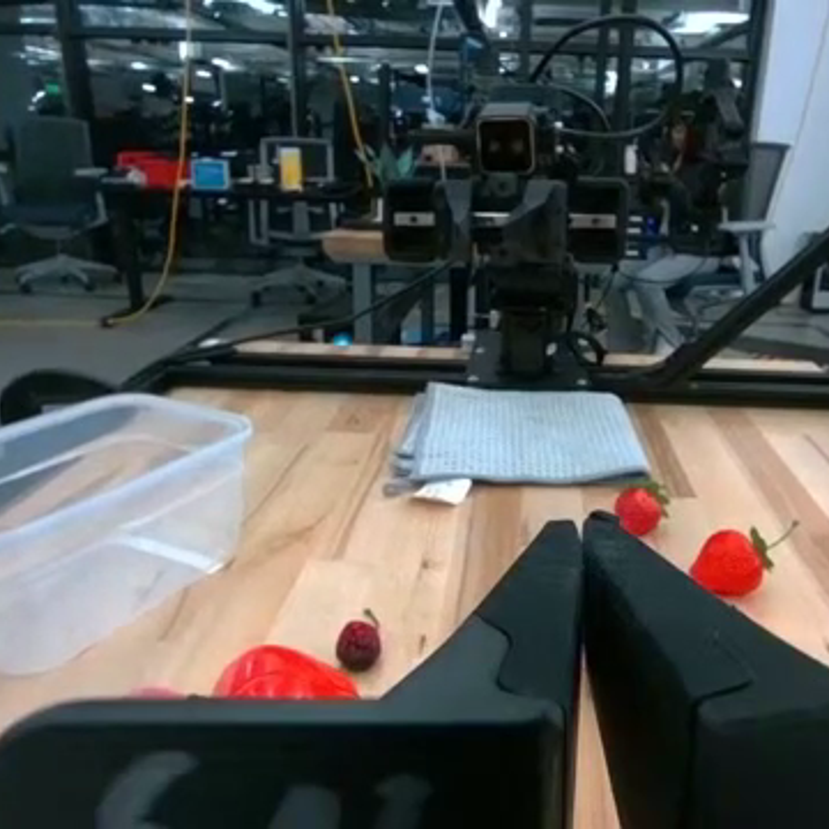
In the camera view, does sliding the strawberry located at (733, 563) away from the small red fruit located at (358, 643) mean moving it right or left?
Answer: Right.
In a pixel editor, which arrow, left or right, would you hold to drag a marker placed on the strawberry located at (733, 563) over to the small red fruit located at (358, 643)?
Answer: Left.
